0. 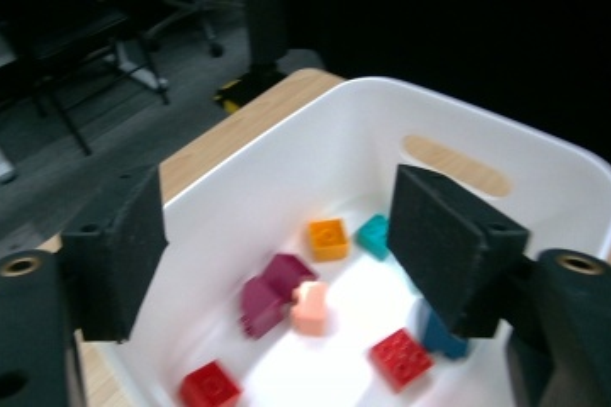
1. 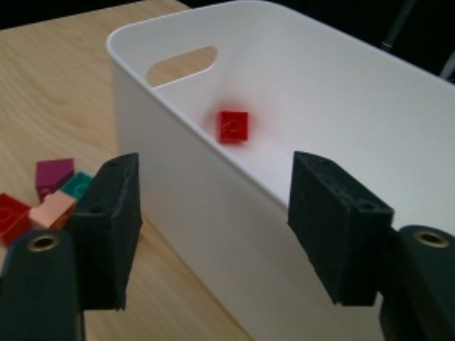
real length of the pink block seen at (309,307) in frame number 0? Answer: 44 millimeters.
